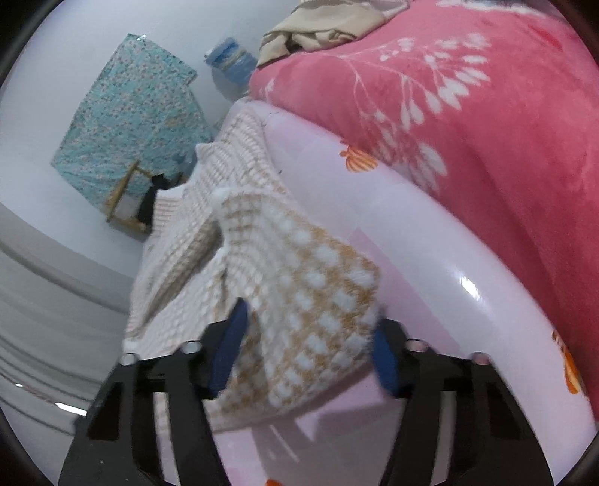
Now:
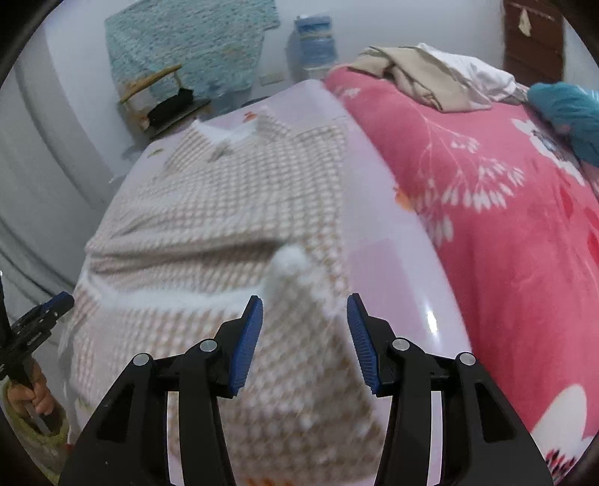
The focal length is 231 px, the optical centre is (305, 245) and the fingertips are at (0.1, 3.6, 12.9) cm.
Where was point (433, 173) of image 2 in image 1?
[376, 103]
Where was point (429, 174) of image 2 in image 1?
[372, 107]
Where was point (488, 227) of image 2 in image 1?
[485, 121]
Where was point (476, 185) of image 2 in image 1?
[434, 78]
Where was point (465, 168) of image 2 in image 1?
[409, 70]
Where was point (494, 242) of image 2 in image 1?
[507, 136]
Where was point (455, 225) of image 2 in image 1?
[438, 148]
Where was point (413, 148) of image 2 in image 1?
[343, 93]
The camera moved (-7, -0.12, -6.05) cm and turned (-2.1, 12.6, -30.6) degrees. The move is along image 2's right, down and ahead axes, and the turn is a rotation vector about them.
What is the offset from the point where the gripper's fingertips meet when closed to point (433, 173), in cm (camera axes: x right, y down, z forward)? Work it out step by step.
Same point in image 1: (376, 103)
Lens distortion: too large to triangulate
Depth by eye ≈ 22.3 cm
Right of the camera ≈ 14.5 cm
Down from the camera ≈ -8.2 cm
Offset = (right, down, depth) − fingertips = (14.5, -8.2, 22.3) − (0.1, 3.6, 12.9) = (14.4, -11.8, 9.4) cm
Between the fingers? no
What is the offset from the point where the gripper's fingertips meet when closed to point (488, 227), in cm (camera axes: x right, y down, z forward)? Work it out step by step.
Same point in image 1: (485, 121)
Lens distortion: too large to triangulate
Depth by eye ≈ 16.3 cm
Right of the camera ≈ 16.9 cm
Down from the camera ≈ -1.7 cm
Offset = (right, down, depth) − fingertips = (16.9, -1.7, 16.3) − (0.1, 3.6, 12.9) = (16.8, -5.3, 3.4) cm
Between the fingers? no
